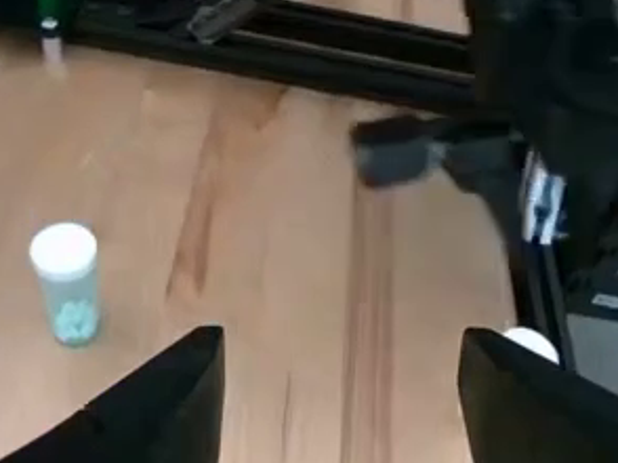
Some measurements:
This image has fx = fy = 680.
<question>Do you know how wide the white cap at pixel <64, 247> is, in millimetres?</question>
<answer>25 millimetres.</answer>
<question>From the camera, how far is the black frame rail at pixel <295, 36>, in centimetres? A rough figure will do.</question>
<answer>49 centimetres.</answer>
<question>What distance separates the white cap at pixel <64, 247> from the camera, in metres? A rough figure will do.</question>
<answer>0.28 metres.</answer>
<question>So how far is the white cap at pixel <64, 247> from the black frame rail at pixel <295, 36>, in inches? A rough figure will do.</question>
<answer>11 inches.</answer>
